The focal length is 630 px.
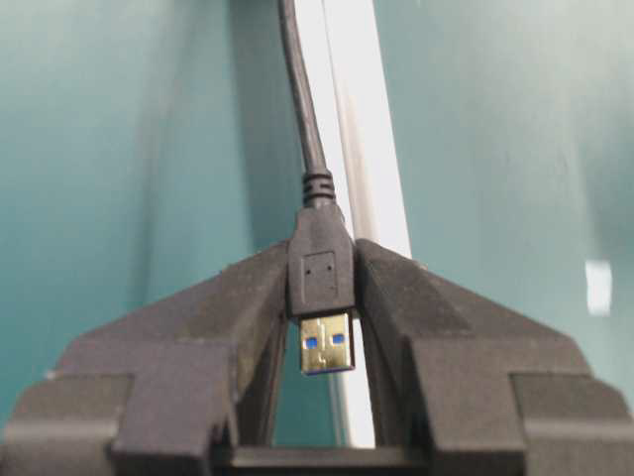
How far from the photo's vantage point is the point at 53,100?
23.7cm

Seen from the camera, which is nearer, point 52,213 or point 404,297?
point 404,297

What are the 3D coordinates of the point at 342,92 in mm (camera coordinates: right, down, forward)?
(13, -50, 225)

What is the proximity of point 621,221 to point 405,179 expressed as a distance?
0.09 meters

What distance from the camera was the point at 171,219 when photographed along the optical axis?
231 mm

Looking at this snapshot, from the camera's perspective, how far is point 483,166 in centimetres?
25.0

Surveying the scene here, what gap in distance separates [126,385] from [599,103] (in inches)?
9.84

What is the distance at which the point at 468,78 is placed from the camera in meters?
0.26

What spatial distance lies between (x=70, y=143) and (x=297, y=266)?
0.14 metres

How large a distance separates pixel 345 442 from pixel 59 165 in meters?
0.14

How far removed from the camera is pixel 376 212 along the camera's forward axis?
0.22 meters

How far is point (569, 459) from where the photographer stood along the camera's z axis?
0.205ft

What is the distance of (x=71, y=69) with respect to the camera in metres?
0.24

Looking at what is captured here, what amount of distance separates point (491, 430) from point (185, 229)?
0.586 ft

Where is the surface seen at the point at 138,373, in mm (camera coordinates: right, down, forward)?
(-20, 16, 74)

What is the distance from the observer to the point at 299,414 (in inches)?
8.60

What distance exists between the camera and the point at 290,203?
0.24m

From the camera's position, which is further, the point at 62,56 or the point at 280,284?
the point at 62,56

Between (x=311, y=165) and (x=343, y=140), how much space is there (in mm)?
85

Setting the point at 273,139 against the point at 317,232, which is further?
the point at 273,139

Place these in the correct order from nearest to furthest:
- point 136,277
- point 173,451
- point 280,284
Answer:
point 173,451
point 280,284
point 136,277

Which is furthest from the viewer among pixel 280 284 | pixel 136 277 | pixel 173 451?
pixel 136 277

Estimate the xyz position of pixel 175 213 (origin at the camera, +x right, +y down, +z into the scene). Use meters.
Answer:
(-0.048, -0.008, 0.232)
